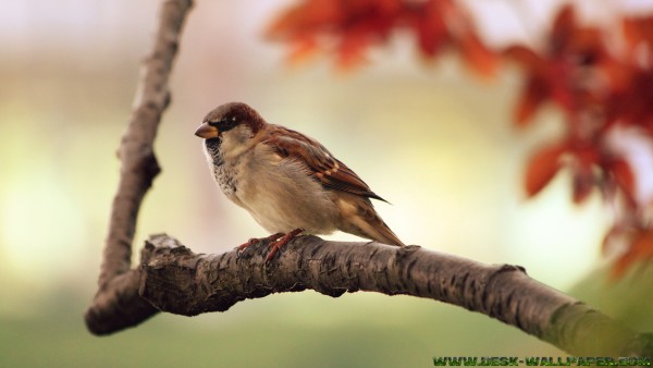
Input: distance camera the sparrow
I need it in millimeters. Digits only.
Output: 740
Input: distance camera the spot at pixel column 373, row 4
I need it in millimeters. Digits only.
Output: 821
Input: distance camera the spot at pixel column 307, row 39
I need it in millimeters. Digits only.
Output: 834
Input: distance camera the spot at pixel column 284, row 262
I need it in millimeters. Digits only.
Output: 612
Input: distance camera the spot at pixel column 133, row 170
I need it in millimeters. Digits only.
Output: 688
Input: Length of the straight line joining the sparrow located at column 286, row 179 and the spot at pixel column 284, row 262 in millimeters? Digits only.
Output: 135
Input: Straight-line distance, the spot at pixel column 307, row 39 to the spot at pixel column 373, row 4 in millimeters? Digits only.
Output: 52
